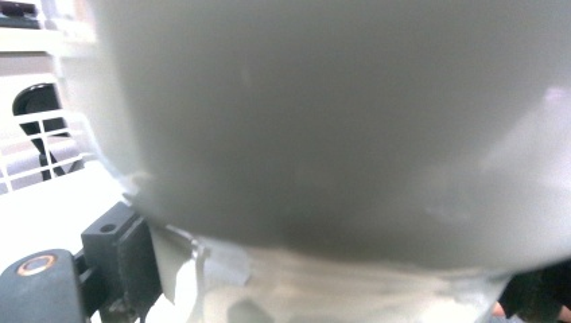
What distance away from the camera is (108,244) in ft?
0.22

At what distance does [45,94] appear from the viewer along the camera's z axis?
67.1cm

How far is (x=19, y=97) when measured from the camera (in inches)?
25.95
